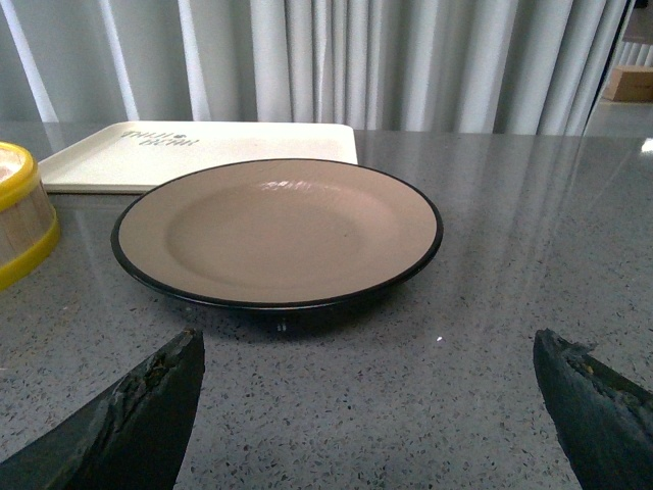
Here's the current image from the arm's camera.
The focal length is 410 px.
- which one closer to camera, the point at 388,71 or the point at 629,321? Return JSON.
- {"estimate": "point at 629,321"}
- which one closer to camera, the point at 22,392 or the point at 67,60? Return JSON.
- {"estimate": "point at 22,392"}
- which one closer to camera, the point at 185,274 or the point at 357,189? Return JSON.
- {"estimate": "point at 185,274"}
